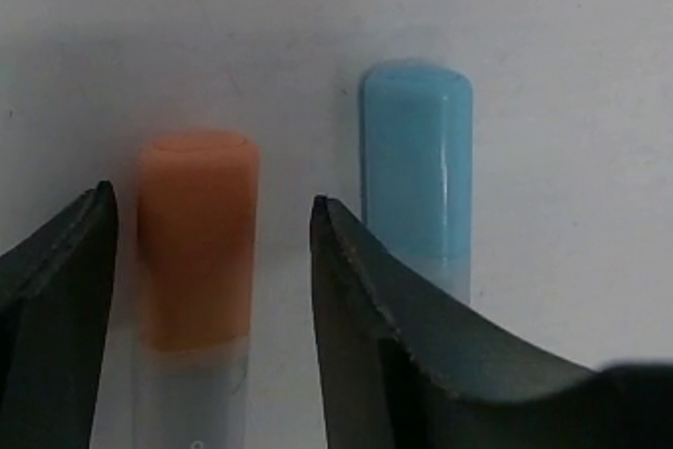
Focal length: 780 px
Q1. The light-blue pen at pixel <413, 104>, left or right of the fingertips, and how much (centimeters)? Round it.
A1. 4 centimeters to the right

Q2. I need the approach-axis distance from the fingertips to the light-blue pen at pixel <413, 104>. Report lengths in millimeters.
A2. about 24 millimeters

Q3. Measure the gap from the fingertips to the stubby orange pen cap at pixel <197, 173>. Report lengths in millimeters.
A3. about 14 millimeters

